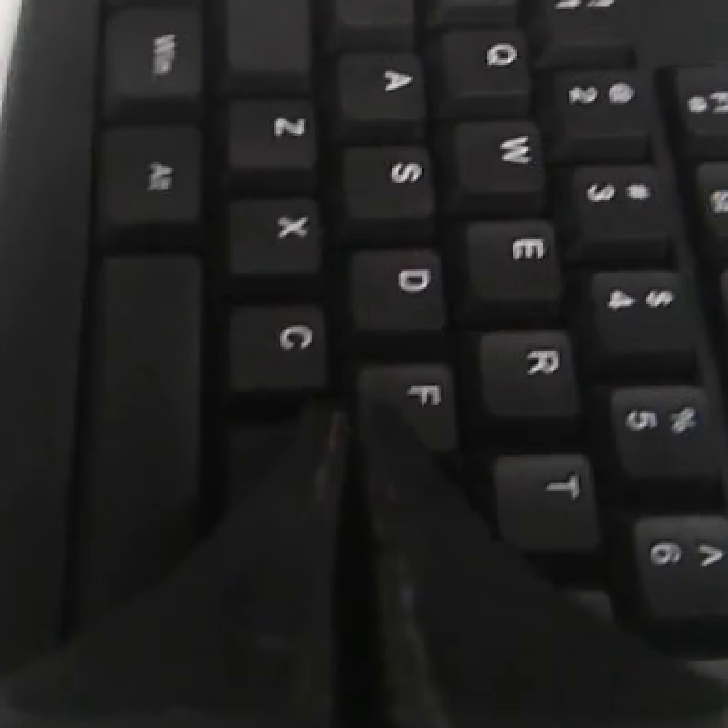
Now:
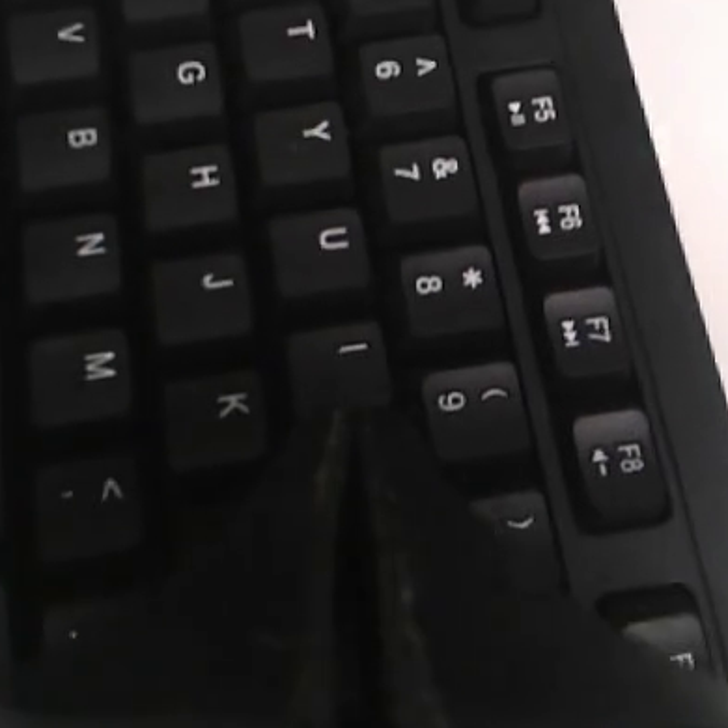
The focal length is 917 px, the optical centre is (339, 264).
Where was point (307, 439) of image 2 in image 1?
on the gripper
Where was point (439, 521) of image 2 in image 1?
on the gripper
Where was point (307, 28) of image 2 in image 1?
[564, 490]
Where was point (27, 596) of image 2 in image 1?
out of view
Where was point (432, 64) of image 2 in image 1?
[712, 558]
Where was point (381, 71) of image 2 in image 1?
[653, 561]
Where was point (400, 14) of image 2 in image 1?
[672, 484]
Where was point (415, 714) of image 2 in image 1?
on the gripper
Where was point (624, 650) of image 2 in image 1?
on the gripper
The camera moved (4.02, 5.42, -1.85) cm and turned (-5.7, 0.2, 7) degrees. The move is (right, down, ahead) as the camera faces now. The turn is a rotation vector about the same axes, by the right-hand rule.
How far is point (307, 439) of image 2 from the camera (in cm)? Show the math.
Match in image 1: it moves with the camera, so can't triangulate
Estimated depth ≈ 10.5 cm
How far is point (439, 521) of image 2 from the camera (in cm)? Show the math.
Match in image 1: it moves with the camera, so can't triangulate
Estimated depth ≈ 8.6 cm
